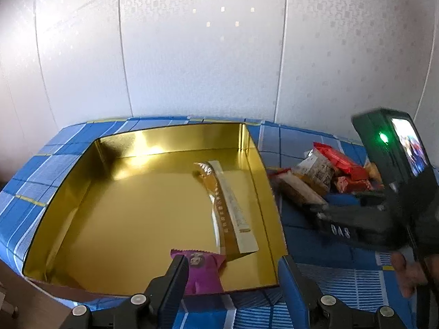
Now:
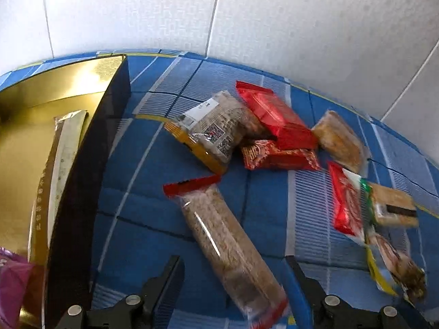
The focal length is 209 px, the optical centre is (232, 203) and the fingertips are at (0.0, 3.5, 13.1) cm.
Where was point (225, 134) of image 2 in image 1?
[326, 174]
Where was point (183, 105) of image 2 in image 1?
[286, 160]
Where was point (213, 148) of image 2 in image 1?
[321, 183]
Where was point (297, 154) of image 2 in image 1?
[361, 183]
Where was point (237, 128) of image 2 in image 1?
[331, 170]
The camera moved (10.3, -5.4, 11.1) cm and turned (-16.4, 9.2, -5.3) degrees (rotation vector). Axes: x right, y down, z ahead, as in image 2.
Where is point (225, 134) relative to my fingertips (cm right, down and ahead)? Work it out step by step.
Match in image 1: (326, 174)
Lens distortion: too large to triangulate
Depth by eye: about 16.4 cm
Right of the camera: about -0.6 cm
Down from the camera: about -5.6 cm
From the fingertips = (right, down, depth) - fingertips = (-0.6, -5.6, 16.4) - (0.0, 3.5, 13.1) = (-0.6, -9.1, 3.3) cm
Is that point where the fingertips would close? no
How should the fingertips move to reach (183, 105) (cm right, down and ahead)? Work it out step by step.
Match in image 1: (286, 160)
Lens distortion: too large to triangulate
Depth by eye: about 20.7 cm
Right of the camera: about -5.4 cm
Down from the camera: about -10.8 cm
From the fingertips = (right, down, depth) - fingertips = (-5.4, -10.8, 20.7) - (0.0, 3.5, 13.1) = (-5.4, -14.3, 7.6) cm
Is that point where the fingertips would close? no
